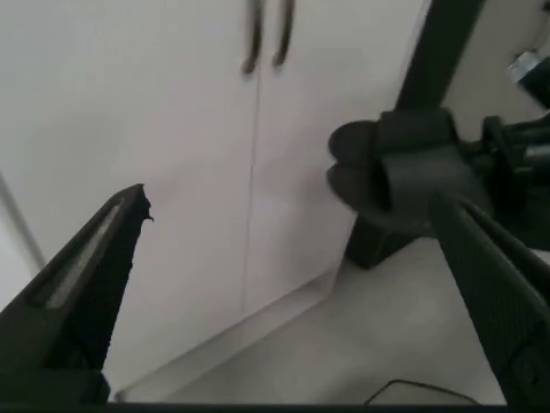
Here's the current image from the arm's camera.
> Could you figure out which of the surface at column 138, row 37 and the surface at column 201, row 130 is farther away?
The surface at column 201, row 130.
> please estimate depth for the surface at column 332, row 254
(Unit: centimetres)
About 59.2 centimeters.
> Would you say the surface at column 30, row 137 sits under 8 centimeters away from the camera? Answer yes or no.
No.
